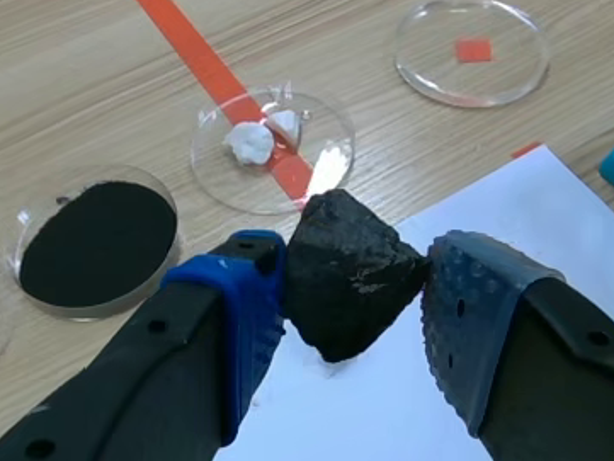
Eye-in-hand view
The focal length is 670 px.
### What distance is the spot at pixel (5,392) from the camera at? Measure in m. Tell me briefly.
Approximately 0.296 m.

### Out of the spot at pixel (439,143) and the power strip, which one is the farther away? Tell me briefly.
I can't answer that: there isn't a power strip in the photo.

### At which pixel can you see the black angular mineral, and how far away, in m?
(347,281), 0.127 m

